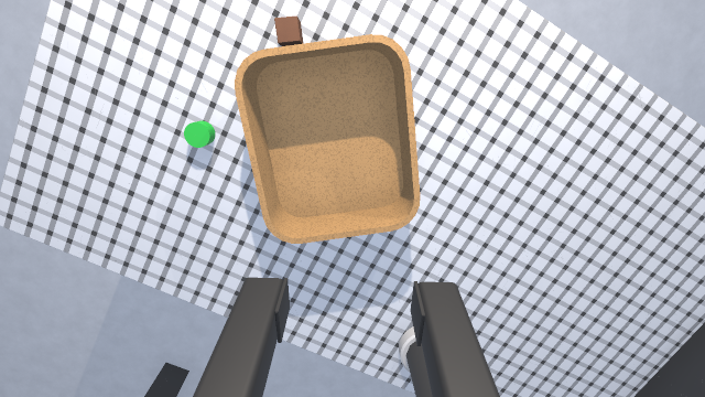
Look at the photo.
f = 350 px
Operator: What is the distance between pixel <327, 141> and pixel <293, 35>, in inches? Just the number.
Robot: 5
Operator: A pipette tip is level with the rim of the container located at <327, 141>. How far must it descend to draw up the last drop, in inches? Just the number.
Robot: 3
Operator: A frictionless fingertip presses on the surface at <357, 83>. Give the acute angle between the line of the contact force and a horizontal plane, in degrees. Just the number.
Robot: 90
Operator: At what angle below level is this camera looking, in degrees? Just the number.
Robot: 72
